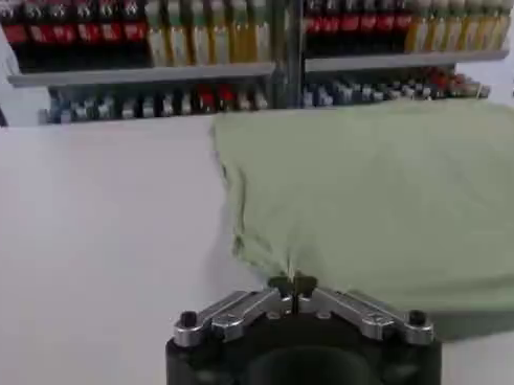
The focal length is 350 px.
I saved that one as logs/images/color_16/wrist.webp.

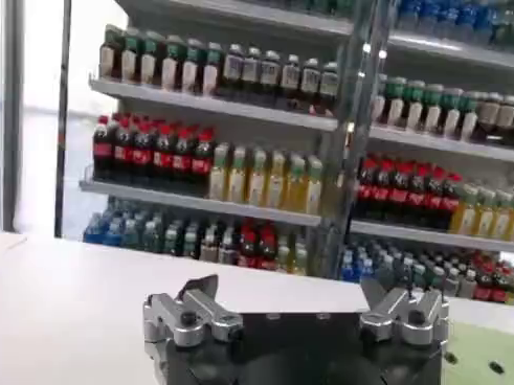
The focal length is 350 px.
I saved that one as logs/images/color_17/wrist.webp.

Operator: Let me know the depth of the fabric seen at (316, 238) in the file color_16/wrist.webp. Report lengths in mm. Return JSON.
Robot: {"result_mm": 325}
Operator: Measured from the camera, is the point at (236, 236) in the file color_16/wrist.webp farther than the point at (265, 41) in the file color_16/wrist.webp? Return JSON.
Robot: {"result": false}
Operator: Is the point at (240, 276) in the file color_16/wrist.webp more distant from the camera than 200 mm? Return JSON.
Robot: {"result": true}
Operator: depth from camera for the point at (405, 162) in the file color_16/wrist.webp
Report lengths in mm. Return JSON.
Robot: {"result_mm": 453}
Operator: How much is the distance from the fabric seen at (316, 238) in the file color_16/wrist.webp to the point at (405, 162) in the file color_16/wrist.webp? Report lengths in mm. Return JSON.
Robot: {"result_mm": 208}
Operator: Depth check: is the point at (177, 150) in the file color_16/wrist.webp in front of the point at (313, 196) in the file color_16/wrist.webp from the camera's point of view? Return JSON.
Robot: {"result": false}
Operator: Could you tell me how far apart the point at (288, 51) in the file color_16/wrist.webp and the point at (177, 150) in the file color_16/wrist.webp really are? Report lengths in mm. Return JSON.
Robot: {"result_mm": 816}
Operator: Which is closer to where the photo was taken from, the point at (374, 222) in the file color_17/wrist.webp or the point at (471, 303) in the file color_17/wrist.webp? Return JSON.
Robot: {"result": "point at (471, 303) in the file color_17/wrist.webp"}
